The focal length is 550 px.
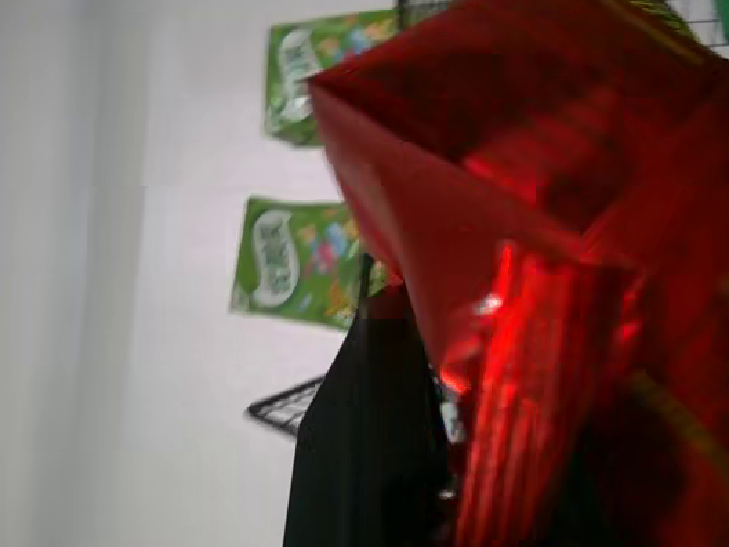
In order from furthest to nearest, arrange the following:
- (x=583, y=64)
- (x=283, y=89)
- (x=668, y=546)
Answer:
(x=283, y=89)
(x=583, y=64)
(x=668, y=546)

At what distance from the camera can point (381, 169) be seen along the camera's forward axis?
7.2 centimetres

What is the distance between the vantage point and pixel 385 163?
72 mm

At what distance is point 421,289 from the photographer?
0.067m

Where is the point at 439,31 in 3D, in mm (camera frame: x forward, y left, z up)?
(96, -13, 43)

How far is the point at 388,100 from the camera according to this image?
78 millimetres

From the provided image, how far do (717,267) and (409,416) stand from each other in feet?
0.189

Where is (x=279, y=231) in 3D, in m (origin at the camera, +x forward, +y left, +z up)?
(0.681, 0.106, 0.053)

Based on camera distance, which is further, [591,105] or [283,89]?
[283,89]

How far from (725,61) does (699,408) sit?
7.9 centimetres

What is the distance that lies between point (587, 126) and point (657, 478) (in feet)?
0.180

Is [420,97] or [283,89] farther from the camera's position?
[283,89]

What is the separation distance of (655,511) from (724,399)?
0.064 ft

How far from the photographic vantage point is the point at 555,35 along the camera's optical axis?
9.9cm

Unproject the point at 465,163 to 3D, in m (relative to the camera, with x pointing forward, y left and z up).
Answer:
(0.074, -0.014, 0.015)

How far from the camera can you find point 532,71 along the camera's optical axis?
0.094 m

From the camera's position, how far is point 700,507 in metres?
0.074

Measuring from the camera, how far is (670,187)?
0.088m

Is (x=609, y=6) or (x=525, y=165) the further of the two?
(x=609, y=6)

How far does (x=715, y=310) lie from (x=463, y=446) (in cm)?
5.0

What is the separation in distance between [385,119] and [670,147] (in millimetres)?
53

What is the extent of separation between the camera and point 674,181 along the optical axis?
0.089 m

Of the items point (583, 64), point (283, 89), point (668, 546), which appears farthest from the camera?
point (283, 89)
